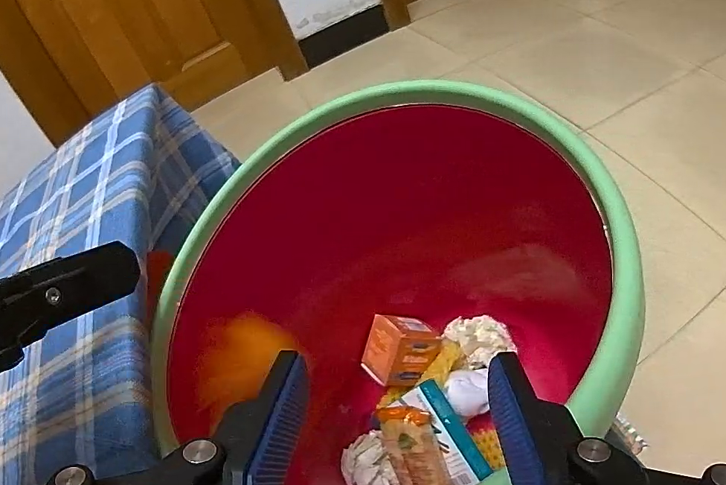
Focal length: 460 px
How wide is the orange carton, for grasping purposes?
I'd put it at 56 mm.
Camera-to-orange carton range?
Depth: 359 mm.
